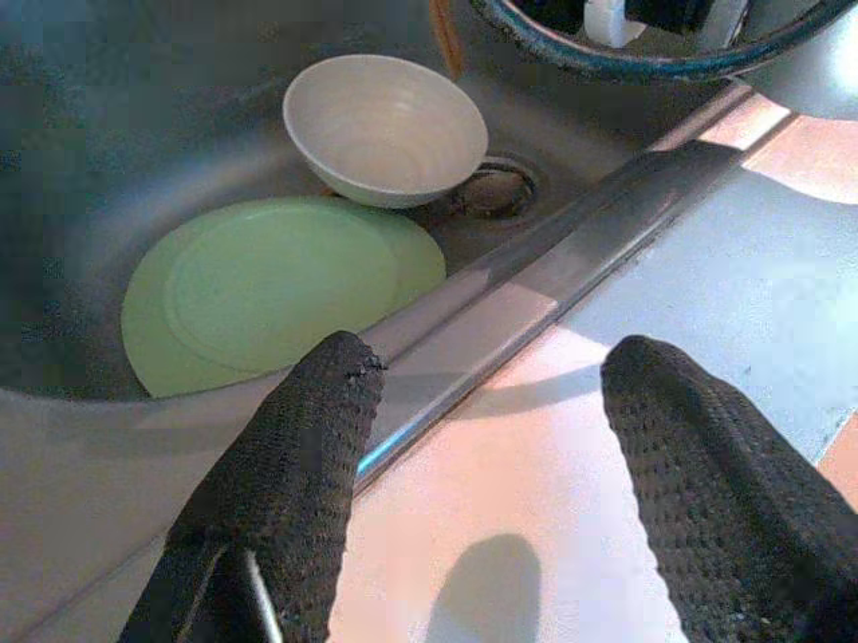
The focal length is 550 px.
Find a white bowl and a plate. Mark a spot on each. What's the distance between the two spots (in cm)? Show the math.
White bowl: at (382, 127), depth ≈ 43.3 cm
Plate: at (268, 288), depth ≈ 36.8 cm
Offset in the image plane ≈ 15.1 cm
Depth offset = 43.3 - 36.8 = 6.5 cm
Distance = √(offset in the image plane² + depth offset²) = √(15.1² + 6.5²) = 16.4 cm
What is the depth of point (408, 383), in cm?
14.4
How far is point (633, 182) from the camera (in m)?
0.189
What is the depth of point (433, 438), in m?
0.138
